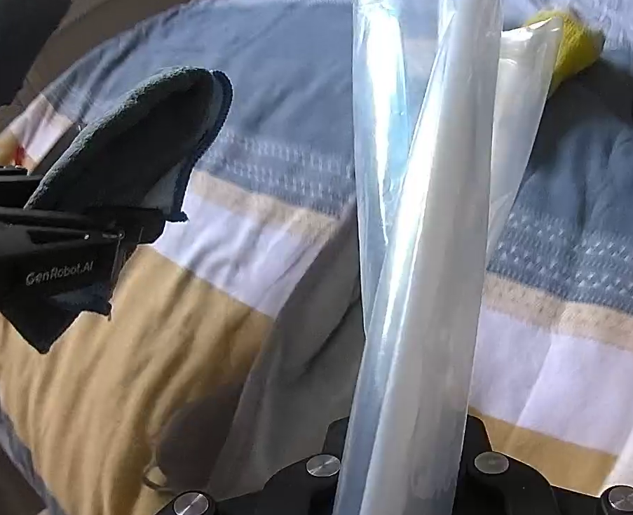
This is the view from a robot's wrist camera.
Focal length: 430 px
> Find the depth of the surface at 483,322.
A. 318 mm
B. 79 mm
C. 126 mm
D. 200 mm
D
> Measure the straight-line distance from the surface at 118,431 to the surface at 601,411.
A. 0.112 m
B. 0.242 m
B
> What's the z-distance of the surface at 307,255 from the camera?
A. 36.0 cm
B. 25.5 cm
B
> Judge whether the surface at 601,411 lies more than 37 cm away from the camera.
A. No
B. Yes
A
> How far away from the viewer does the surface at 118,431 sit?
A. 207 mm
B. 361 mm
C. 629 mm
A
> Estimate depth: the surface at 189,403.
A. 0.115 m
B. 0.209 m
B
